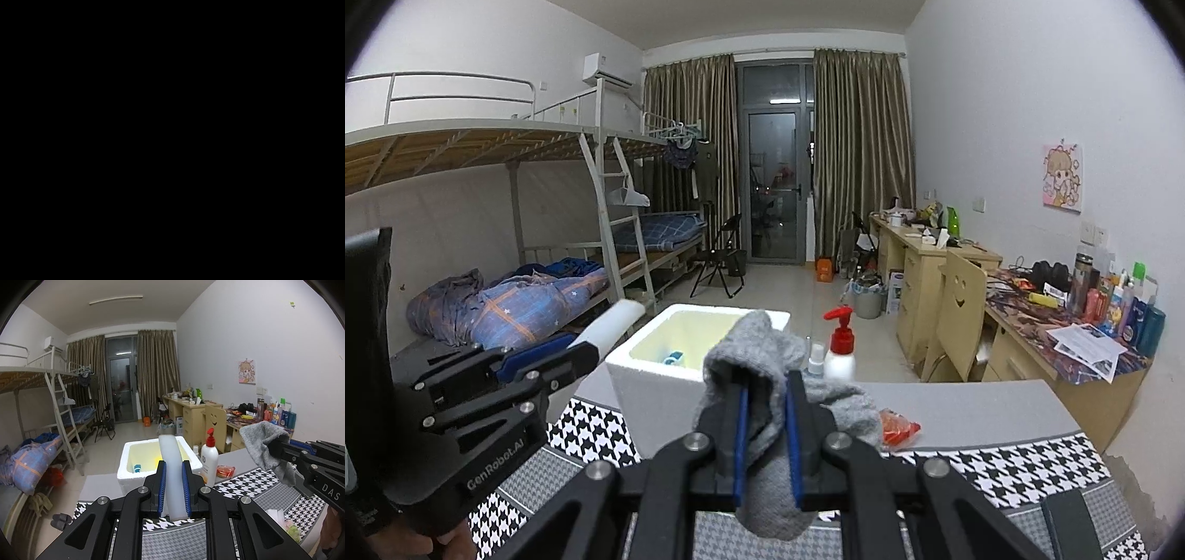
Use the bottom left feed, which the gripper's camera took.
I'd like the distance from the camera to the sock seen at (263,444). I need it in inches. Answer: It's roughly 4.7 in from the lens.
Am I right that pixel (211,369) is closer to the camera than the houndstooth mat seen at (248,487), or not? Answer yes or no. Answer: No
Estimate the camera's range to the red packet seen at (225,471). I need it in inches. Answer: 17.5 in.
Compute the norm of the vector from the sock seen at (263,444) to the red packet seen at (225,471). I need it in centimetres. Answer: Close to 36.5 cm.
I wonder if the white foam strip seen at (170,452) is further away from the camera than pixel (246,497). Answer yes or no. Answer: Yes
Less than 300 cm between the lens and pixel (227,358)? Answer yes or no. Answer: Yes
